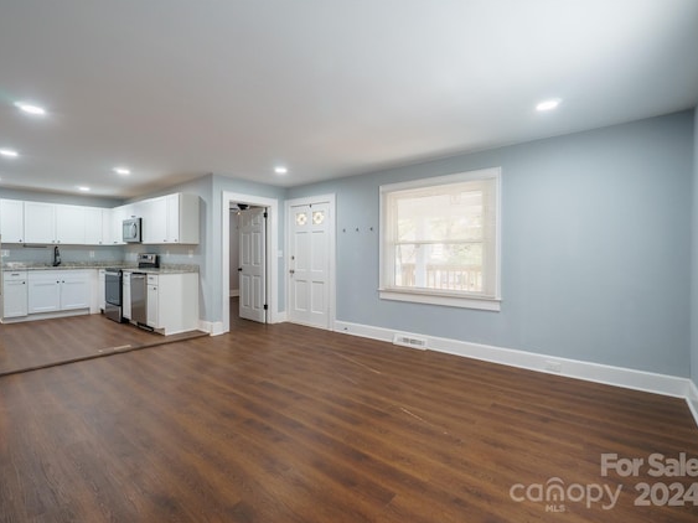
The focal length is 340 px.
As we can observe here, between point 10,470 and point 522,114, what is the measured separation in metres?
4.52

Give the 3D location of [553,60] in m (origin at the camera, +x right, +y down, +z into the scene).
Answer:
(1.32, -1.31, 2.29)

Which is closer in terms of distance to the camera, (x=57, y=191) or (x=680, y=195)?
(x=680, y=195)

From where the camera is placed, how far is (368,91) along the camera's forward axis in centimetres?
265

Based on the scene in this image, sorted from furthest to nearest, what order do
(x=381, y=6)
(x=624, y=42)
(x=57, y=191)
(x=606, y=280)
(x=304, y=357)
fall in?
(x=57, y=191) > (x=304, y=357) > (x=606, y=280) > (x=624, y=42) > (x=381, y=6)

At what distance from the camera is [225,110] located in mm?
2972

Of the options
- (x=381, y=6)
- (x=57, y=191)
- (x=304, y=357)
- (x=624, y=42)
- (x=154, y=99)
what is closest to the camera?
(x=381, y=6)

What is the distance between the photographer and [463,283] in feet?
14.3

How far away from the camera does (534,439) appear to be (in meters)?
2.41

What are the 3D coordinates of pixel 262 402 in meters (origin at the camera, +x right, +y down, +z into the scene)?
(-0.75, 1.21, 2.90)

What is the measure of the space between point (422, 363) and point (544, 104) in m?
2.81

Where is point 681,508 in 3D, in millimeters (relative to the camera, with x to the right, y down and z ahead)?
(1680, 1255, 1821)

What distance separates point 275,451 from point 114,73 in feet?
9.17

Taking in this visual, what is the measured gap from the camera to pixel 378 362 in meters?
4.02

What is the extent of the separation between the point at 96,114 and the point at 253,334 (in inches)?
138

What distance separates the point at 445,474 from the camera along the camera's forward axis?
200 cm

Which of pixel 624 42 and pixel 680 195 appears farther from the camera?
pixel 680 195

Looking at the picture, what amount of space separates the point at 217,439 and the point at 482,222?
356 centimetres

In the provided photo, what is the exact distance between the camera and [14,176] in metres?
5.24

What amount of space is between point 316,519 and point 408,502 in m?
0.48

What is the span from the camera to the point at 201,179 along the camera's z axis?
215 inches

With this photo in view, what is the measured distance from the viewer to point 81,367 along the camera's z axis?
3659 millimetres

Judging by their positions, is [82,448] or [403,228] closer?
[82,448]
